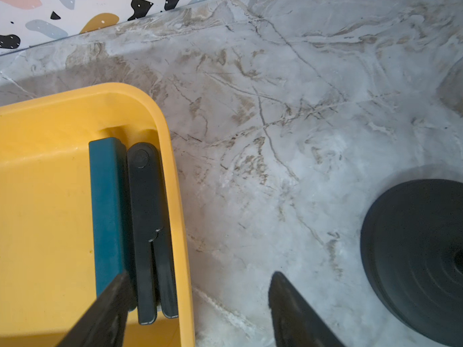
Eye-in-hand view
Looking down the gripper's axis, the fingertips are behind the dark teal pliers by 3.8 in.
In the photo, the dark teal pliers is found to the left of the gripper.
